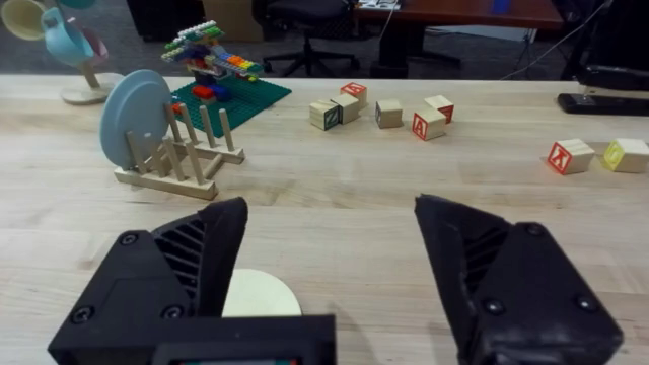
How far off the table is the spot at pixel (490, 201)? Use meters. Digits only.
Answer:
0.000
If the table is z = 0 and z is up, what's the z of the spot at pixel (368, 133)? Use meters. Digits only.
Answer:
0.000
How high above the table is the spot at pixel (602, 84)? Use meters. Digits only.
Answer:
0.041
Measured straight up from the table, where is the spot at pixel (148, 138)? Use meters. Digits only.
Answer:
0.048
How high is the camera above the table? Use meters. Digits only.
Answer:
0.286
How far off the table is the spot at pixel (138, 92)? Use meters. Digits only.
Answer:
0.105
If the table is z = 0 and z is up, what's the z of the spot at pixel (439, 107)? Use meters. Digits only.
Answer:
0.030
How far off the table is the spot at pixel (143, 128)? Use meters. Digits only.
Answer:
0.063
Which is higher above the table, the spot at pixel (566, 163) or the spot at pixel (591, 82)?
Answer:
spot at pixel (591, 82)
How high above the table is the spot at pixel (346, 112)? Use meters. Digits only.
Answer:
0.018
